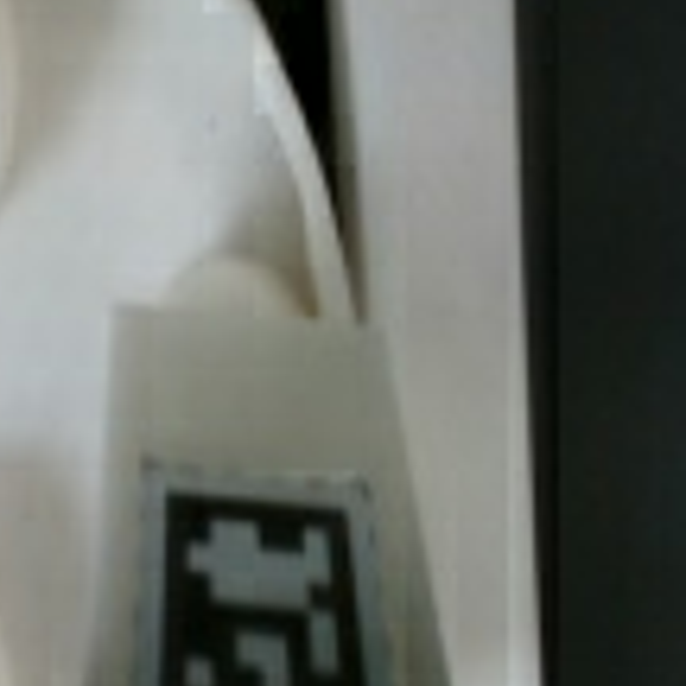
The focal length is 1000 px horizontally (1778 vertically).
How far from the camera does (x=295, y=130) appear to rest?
13.6cm

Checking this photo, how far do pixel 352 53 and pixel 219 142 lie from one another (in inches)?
1.02

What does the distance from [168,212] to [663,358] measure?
0.084m

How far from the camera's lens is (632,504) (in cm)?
17.8

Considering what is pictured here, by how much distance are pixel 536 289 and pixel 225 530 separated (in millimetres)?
86

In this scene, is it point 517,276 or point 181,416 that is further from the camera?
point 517,276

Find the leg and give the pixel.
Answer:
(269, 625)

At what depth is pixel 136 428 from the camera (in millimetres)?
102

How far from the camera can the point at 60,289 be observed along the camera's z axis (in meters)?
0.152

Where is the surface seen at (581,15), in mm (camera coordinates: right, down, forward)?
(37, -29, 165)

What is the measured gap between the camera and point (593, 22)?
0.541 ft

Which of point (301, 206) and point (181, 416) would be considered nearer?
point (181, 416)

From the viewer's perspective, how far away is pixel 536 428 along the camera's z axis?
0.174 m

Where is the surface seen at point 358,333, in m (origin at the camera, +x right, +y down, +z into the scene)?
(0.002, -0.001, 0.128)

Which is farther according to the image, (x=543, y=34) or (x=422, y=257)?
(x=543, y=34)

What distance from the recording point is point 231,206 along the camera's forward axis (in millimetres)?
151

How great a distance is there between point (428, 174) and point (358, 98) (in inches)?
0.43

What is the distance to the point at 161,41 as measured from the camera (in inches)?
5.76
